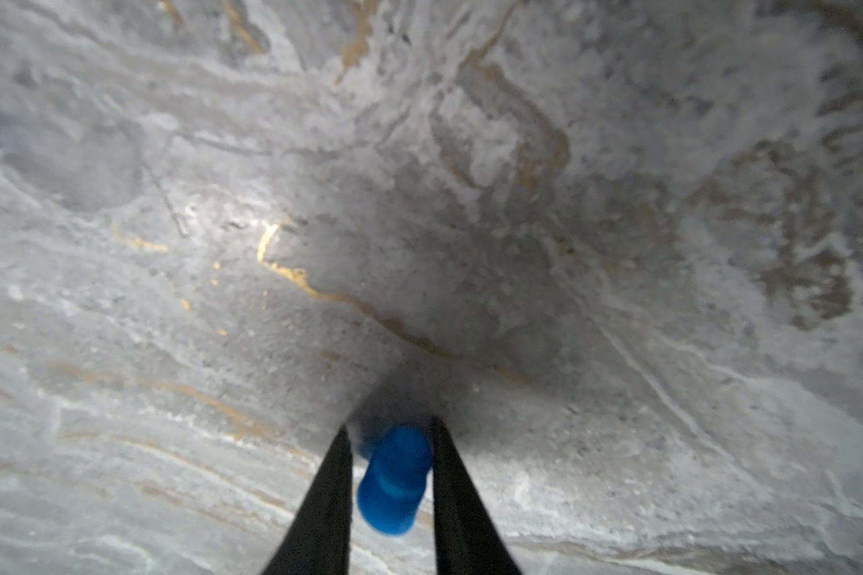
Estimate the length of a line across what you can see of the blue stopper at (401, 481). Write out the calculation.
Physical size ≈ 1.5 cm
Edge pixels: (367, 469), (425, 490)
Apparent size = √((425 − 367)² + (490 − 469)²) = 62 px
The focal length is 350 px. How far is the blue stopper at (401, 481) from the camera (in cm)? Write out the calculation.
Distance = focal length × physical size ÷ apparent size = 350 × 1.5 ÷ 62 = 8.5 cm
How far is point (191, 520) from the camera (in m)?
0.108
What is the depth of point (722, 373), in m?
0.085
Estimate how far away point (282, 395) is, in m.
0.087
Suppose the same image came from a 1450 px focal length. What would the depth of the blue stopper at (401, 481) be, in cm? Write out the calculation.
Distance = focal length × physical size ÷ apparent size = 1450 × 1.5 ÷ 62 = 35.1 cm
